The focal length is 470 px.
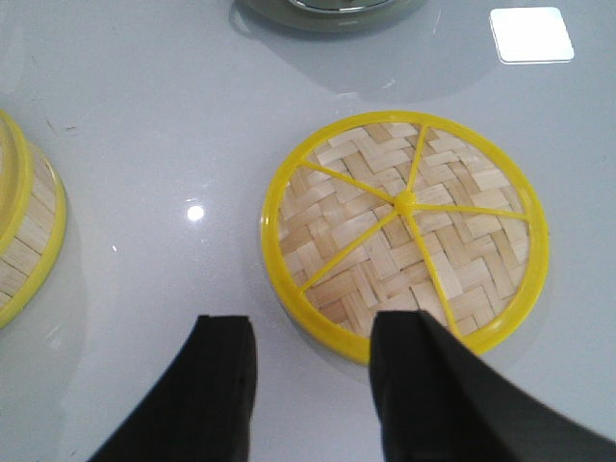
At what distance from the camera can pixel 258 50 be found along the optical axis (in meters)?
0.496

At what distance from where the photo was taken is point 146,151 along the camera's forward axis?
17.23 inches

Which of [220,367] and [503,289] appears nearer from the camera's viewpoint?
[220,367]

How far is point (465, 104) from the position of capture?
0.453m

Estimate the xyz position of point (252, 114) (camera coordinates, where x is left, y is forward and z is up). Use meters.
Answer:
(0.050, 0.456, 0.102)

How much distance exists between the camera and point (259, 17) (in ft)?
1.702

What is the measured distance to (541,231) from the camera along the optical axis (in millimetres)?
365

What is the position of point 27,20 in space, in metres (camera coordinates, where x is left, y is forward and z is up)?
(0.307, 0.529, 0.221)

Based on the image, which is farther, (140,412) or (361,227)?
(361,227)

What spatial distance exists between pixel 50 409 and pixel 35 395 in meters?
0.017

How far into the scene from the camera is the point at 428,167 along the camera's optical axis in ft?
1.245

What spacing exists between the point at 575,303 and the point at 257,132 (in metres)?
0.299

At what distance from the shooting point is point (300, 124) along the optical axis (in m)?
0.448

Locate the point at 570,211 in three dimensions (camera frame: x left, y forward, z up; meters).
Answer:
(-0.220, 0.396, 0.007)

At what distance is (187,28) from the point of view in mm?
514

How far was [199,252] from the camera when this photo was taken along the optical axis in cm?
38.8

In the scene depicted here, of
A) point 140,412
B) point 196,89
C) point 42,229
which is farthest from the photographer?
point 196,89

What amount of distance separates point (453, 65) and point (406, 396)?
0.454 metres

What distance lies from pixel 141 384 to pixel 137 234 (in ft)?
0.400

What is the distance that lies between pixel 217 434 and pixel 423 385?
0.037m

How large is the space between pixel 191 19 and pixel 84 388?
38.5 cm

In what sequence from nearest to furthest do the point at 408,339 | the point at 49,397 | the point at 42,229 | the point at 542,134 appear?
the point at 408,339
the point at 49,397
the point at 42,229
the point at 542,134
